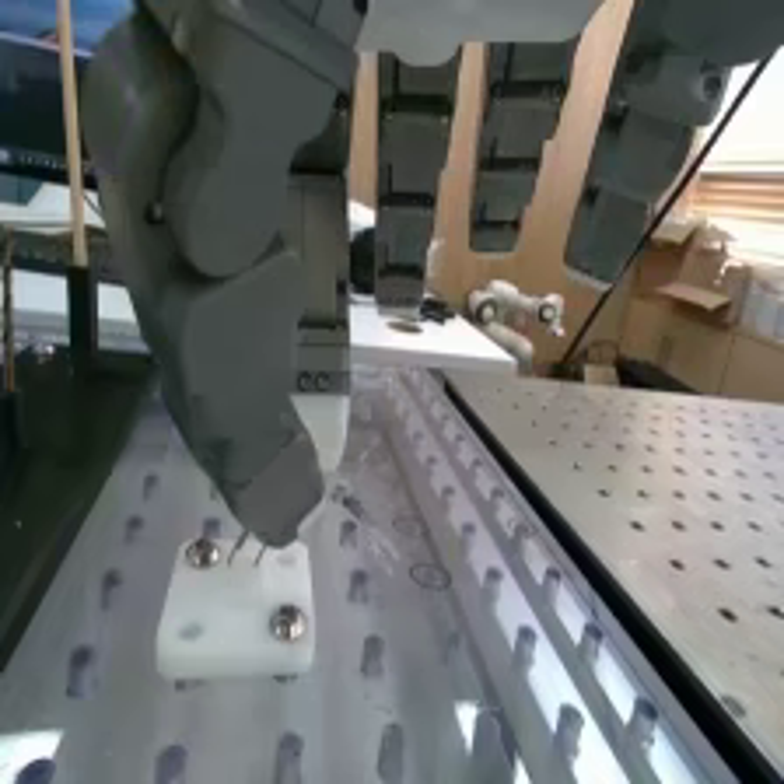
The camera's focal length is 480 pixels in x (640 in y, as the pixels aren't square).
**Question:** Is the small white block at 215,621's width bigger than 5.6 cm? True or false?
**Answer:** False

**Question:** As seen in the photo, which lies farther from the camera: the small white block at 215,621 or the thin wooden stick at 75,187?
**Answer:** The farther one is the thin wooden stick.

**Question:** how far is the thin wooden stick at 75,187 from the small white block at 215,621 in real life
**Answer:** 7.5 in

